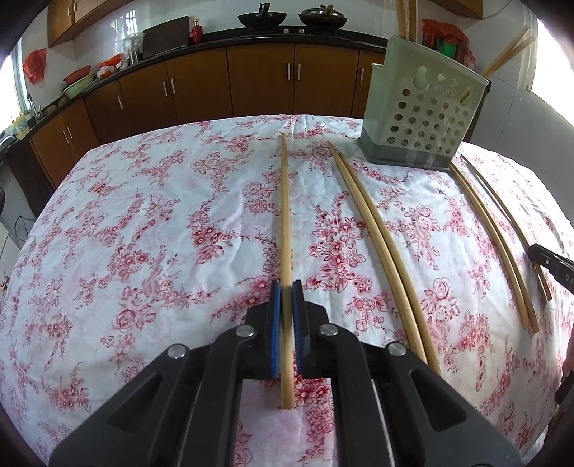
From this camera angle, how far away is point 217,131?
0.269 meters

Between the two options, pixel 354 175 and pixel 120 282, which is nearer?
pixel 120 282

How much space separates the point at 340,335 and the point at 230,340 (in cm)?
3.9

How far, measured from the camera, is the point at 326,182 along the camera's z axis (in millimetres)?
199

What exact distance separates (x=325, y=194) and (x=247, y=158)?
9.6cm

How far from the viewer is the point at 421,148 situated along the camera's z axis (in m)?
0.207

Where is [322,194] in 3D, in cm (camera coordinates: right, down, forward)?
(3.2, -3.5, 18.8)

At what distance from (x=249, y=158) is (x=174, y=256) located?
0.430 feet

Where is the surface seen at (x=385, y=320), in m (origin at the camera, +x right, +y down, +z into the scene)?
(0.061, 0.053, 0.118)

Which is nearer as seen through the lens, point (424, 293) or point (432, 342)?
point (432, 342)

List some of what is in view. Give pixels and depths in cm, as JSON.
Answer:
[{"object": "holder", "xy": [423, 121], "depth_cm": 18.0}, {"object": "chopstick", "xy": [285, 215], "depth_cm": 16.7}]

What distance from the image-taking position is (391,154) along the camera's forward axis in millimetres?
217

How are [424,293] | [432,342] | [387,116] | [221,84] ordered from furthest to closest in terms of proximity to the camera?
[221,84] → [387,116] → [424,293] → [432,342]

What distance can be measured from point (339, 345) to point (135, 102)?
5.429ft

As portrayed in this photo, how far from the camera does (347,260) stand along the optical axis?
0.478ft

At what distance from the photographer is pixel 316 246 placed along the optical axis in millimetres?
153

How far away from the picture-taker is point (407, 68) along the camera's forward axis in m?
0.133

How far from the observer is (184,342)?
0.354 ft
